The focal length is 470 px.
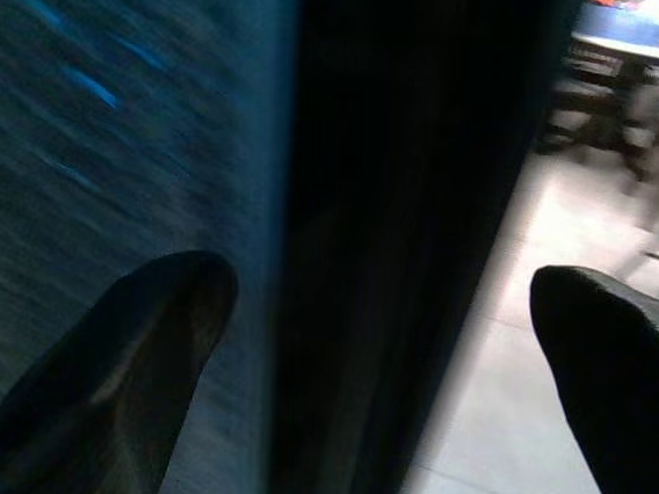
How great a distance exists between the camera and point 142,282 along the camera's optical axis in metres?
0.075

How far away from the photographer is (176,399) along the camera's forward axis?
7.7 cm

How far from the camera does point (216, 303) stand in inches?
3.63

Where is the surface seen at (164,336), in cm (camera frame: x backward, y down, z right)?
(-7.0, 1.3, -2.4)

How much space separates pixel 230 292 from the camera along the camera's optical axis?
0.099m

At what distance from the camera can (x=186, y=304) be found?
0.079 m

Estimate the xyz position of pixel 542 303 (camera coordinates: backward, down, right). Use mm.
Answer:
(-96, 12, 44)

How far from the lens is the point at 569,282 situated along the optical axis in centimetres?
8.8

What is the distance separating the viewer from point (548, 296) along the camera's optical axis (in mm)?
95

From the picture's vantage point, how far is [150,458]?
0.067 metres

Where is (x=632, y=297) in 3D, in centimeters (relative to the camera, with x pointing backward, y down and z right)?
(-7.3, 0.8, 4.7)

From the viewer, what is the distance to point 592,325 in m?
0.080
